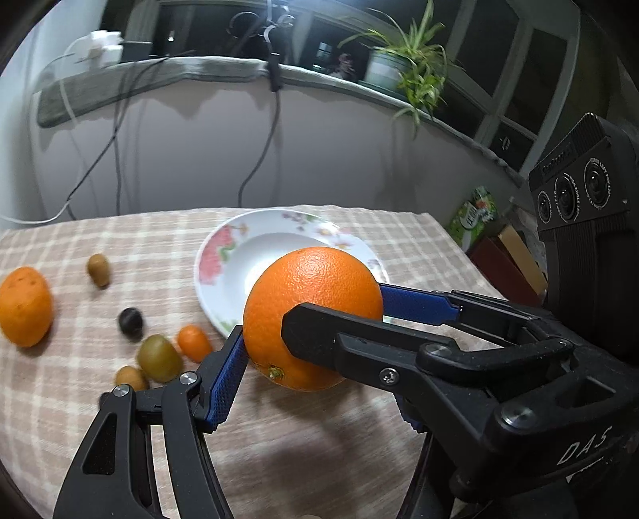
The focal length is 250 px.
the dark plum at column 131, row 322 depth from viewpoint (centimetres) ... 14.6
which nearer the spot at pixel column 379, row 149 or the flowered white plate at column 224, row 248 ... flowered white plate at column 224, row 248
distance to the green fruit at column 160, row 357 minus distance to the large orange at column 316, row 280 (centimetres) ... 3.7
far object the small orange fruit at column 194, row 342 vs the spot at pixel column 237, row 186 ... spot at pixel column 237, row 186
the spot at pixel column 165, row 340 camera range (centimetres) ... 14.1
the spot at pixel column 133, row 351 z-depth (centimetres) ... 14.6
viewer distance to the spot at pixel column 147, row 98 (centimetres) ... 25.4
